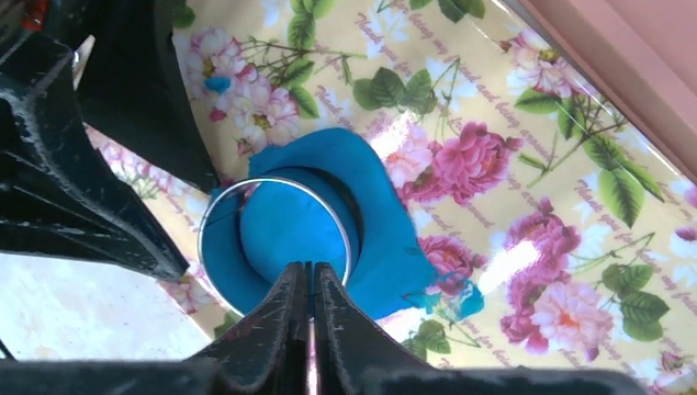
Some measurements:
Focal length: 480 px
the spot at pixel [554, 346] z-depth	22 cm.
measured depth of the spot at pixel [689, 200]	19 cm.
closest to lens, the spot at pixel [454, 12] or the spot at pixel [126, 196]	The spot at pixel [126, 196].
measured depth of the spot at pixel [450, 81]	21 cm.
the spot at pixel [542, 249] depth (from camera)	21 cm.
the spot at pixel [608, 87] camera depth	19 cm.
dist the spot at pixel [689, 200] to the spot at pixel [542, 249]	6 cm.
